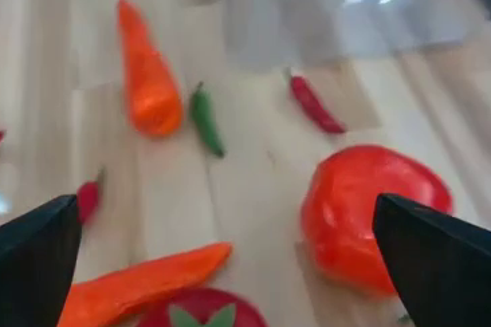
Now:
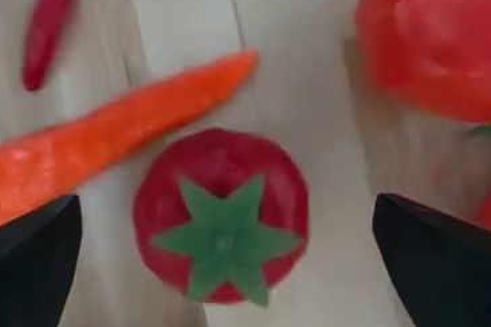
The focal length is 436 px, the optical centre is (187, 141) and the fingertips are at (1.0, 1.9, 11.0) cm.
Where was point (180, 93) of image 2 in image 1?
[170, 269]
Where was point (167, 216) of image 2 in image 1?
out of view
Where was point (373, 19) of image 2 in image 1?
[310, 219]
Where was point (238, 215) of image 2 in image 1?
out of view
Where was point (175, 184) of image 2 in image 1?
[166, 314]
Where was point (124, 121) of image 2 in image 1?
[125, 286]
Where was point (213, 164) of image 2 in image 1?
[197, 301]
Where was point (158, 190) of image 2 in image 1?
out of view
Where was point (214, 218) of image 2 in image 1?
out of view
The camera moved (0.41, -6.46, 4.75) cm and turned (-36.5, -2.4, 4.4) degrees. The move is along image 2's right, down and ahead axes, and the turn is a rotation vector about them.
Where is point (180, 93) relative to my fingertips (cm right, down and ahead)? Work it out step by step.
Same point in image 1: (170, 269)
Lens distortion: small
Without the rotation = (170, 269) rotated by (36.5, 2.4, -4.4) degrees = (188, -18)
Shift in y = -18 - 93 = -111 px
Pixels from centre = -18 - 141 = -159 px
Depth = (focal length * move down - pixels from centre * move ahead) / shift = (436 * (-6.46) - (-159) * 4.75) / (-111) = (-2816.56 - (-755.25)) / (-111) = -2061.31 / (-111) = 18.6 cm
Right of the camera = (x - centre x) * depth / focal length = (180 - 187) * 18.6 / 436 = -0.3 cm
Down from the camera = (y - centre y) * depth / focal length = (93 - 141) * 18.6 / 436 = -2.0 cm
Offset = (right, down, depth) - fingertips = (-0.3, -2.0, 18.6) - (1.0, 1.9, 11.0) = (-1.3, -3.9, 7.6) cm
If I closed now, would that point be between the fingertips? no
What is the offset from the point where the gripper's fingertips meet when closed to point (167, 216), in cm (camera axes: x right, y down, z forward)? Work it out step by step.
Same point in image 1: out of view, so can't triangulate
Estimated depth: about 14.9 cm
Right of the camera = (x - centre x) * depth / focal length = (167 - 187) * 14.9 / 436 = -0.7 cm
Down from the camera = (y - centre y) * depth / focal length = (216 - 141) * 14.9 / 436 = 2.6 cm
Offset = (right, down, depth) - fingertips = (-0.7, 2.6, 14.9) - (1.0, 1.9, 11.0) = (-1.7, 0.7, 3.9) cm
If I closed now, would that point be between the fingertips? no
